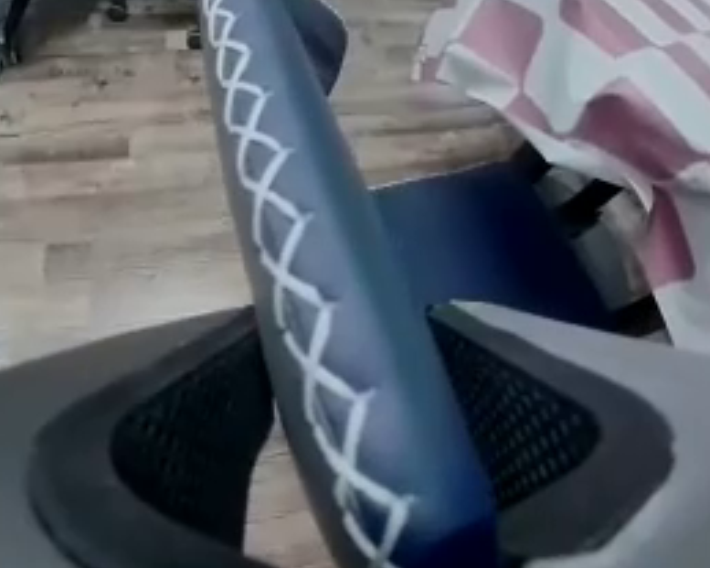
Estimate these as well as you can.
how far away is the surface at <201, 245> from the camera in this shot
Give it in millimetres.
Approximately 888 millimeters

Which is nearer to us in this shot, the surface at <80, 89> or the surface at <642, 127>?
The surface at <642, 127>

When you look at this picture and think about how far things are from the camera, which would you say is nearer, the surface at <4, 355> or the surface at <28, 58>?
The surface at <4, 355>

Tell me: the surface at <689, 64> or the surface at <626, 204>, which is nearer the camera?
The surface at <689, 64>

Please determine how far apart the surface at <80, 89> and the surface at <28, 58> are. Give it in millimetres.
Approximately 239 millimeters

